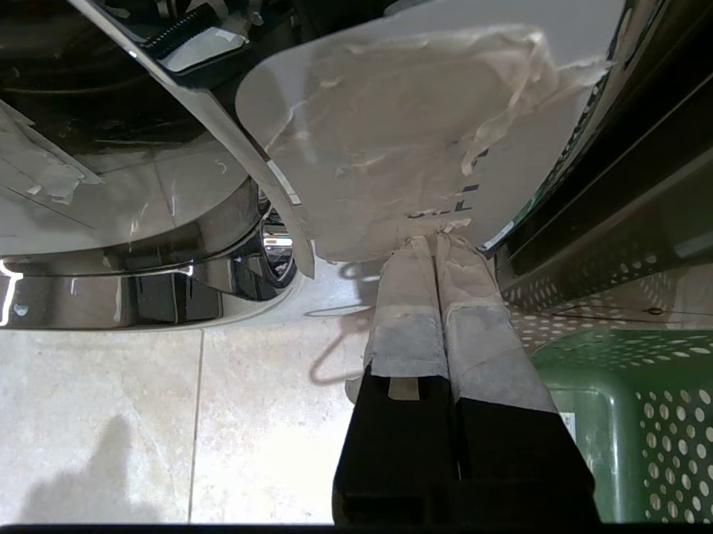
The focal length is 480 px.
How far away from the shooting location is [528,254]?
40.4cm

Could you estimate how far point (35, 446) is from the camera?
0.68m

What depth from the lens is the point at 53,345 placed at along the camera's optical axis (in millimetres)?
712

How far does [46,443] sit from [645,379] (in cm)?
79.3

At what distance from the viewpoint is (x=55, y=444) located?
68.2cm

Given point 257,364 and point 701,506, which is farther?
point 257,364

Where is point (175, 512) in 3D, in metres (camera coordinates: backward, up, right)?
(-0.651, -0.327, -0.240)

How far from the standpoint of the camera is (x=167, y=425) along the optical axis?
676 mm

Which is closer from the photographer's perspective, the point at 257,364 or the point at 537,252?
the point at 537,252

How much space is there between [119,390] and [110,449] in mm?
78

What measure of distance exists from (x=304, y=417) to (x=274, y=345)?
4.29 inches

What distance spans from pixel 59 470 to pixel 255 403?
0.902 feet

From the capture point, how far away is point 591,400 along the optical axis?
2.108ft

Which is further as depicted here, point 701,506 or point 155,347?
point 155,347

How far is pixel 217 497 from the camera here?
65.1 cm

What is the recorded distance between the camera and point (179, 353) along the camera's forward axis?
0.70 m

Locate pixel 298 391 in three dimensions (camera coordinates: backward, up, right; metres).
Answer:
(-0.672, -0.174, -0.080)

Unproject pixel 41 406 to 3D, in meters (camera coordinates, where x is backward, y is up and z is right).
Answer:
(-0.694, -0.194, -0.438)

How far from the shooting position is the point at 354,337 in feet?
2.23

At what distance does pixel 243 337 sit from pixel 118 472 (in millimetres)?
243

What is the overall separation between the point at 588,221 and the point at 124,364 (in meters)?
0.64
